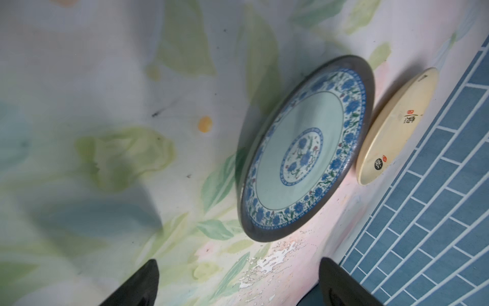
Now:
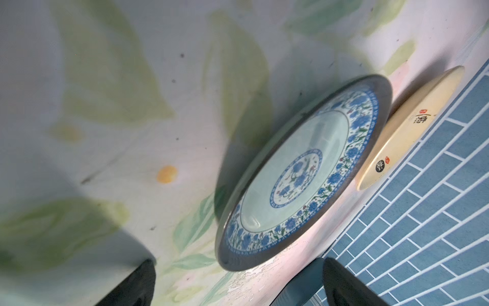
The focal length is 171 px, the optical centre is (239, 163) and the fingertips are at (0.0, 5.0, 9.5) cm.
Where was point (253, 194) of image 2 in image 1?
[266, 162]
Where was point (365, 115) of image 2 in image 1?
[355, 100]
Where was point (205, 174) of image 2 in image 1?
[230, 132]
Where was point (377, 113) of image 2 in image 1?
[364, 97]
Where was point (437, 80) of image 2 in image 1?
[414, 78]
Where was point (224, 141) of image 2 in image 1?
[246, 104]
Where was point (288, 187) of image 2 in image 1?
[295, 164]
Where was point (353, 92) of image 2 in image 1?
[342, 73]
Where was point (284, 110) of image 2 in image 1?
[290, 85]
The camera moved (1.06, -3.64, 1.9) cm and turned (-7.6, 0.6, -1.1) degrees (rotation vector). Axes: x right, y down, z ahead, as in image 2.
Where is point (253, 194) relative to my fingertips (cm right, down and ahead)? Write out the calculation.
Same point in image 1: (266, 162)
Lens distortion: small
With the camera's turn undone = (266, 162) rotated by (7.6, -0.6, 1.1) degrees = (265, 140)
Shift in y = 140 - 194 = -54 px
Pixels from centre = 140 - 163 = -23 px
Depth = (focal length · move down - pixels from centre · move ahead) / shift = (171 · (-3.64) - (-23) · 1.9) / (-54) = (-622.44 - (-43.7)) / (-54) = -578.74 / (-54) = 10.7 cm
Right of the camera = (x - centre x) · depth / focal length = (253 - 239) · 10.7 / 171 = 0.9 cm
Down from the camera = (y - centre y) · depth / focal length = (194 - 163) · 10.7 / 171 = 1.9 cm
Offset = (right, down, depth) - fingertips = (0.9, 1.9, 10.7) - (0.0, 5.0, 9.5) = (0.9, -3.1, 1.2) cm
Would the fingertips close on that exact spot? no
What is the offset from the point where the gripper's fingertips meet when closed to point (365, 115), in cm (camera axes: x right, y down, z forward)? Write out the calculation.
Same point in image 1: (355, 100)
Lens distortion: small
With the camera's turn undone = (355, 100) rotated by (7.6, -0.6, 1.1) degrees = (361, 76)
Shift in y = 76 - 115 = -39 px
Pixels from centre = 76 - 163 = -87 px
Depth = (focal length · move down - pixels from centre · move ahead) / shift = (171 · (-3.64) - (-87) · 1.9) / (-39) = (-622.44 - (-165.3)) / (-39) = -457.14 / (-39) = 11.7 cm
Right of the camera ≈ 8.7 cm
Down from the camera ≈ -3.1 cm
Offset = (right, down, depth) - fingertips = (8.7, -3.1, 11.7) - (0.0, 5.0, 9.5) = (8.7, -8.1, 2.2) cm
Would the fingertips close on that exact spot? no
